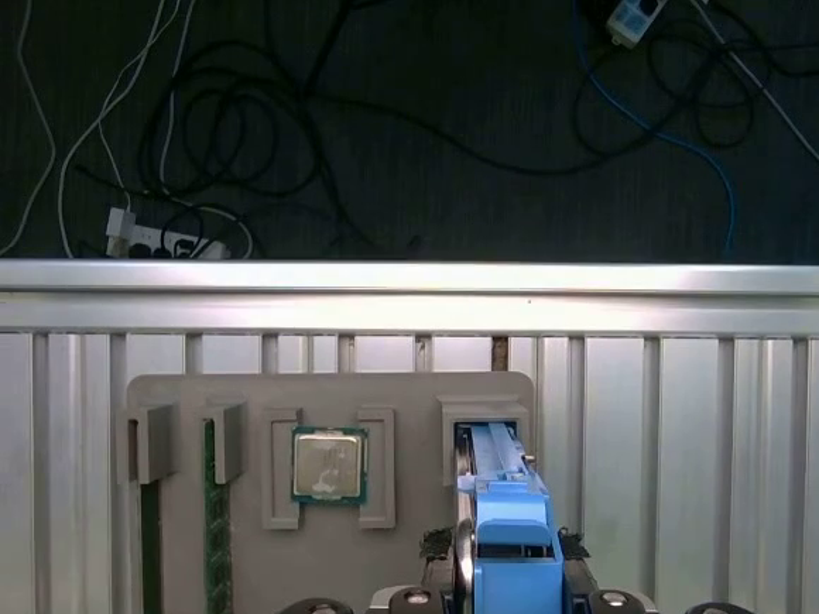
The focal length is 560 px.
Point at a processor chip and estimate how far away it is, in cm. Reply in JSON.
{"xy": [328, 456], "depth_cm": 27.0}
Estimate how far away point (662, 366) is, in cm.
29.1
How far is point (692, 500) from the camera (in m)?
0.293
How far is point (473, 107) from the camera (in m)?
1.085
